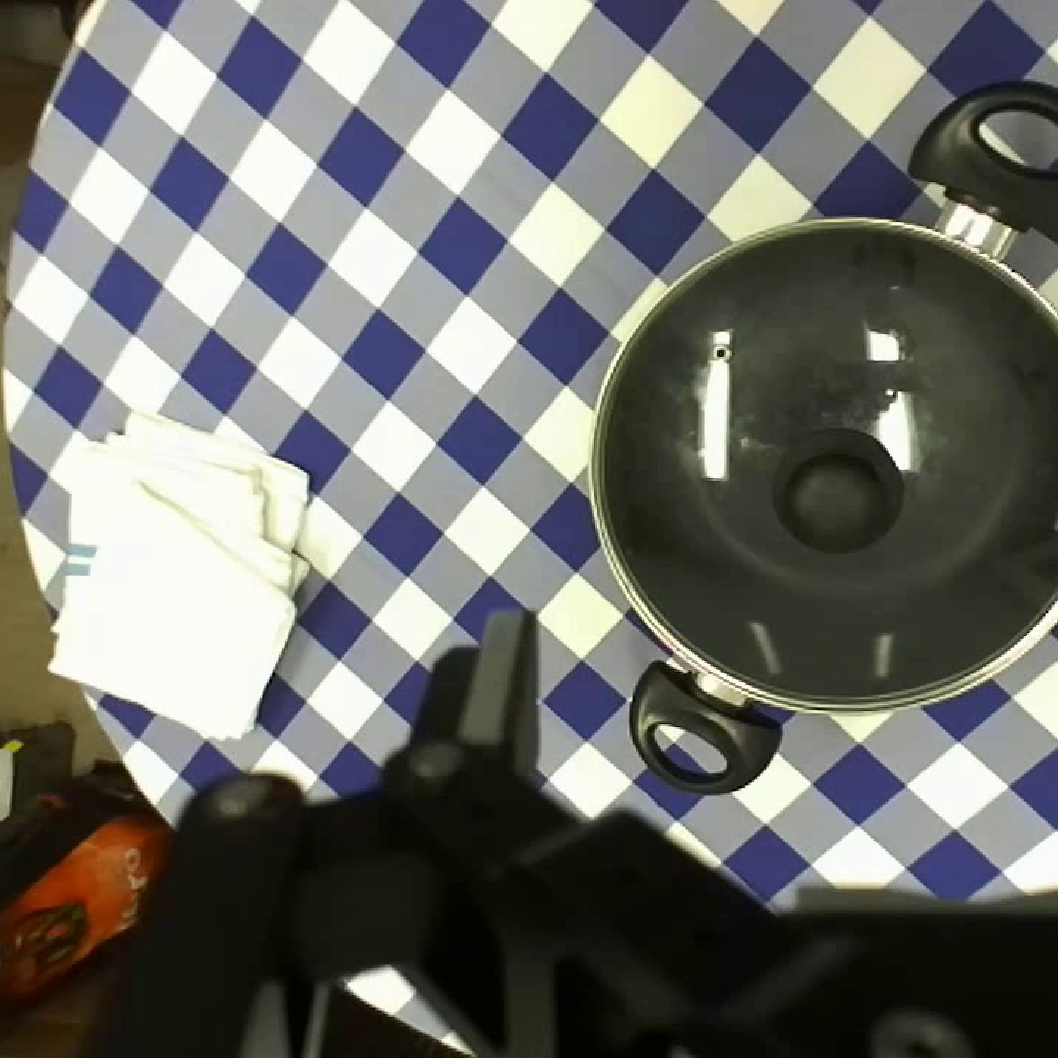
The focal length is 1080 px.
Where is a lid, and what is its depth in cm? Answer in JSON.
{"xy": [850, 443], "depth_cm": 48.2}
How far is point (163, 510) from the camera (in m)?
0.72
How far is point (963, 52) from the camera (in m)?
0.55
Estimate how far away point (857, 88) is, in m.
0.57
